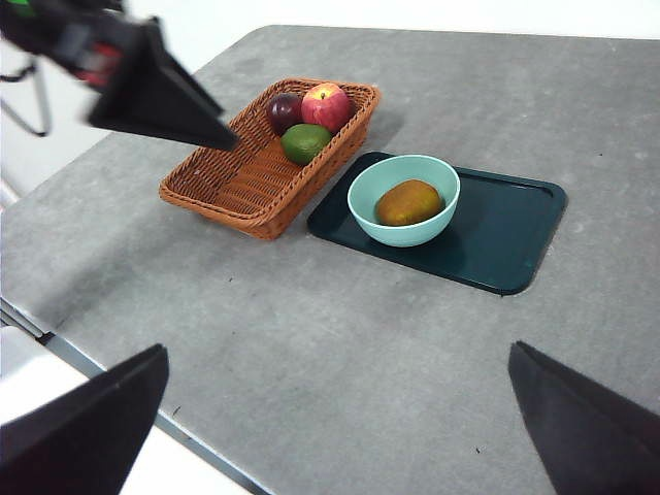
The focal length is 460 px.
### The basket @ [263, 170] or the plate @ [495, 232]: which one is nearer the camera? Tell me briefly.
The plate is the nearer one.

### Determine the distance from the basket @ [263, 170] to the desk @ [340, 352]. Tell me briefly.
My estimate is 32.2cm.

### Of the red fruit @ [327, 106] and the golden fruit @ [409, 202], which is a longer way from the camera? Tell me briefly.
The red fruit is more distant.

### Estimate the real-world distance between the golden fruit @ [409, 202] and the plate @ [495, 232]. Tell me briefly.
Looks like 9.7cm.

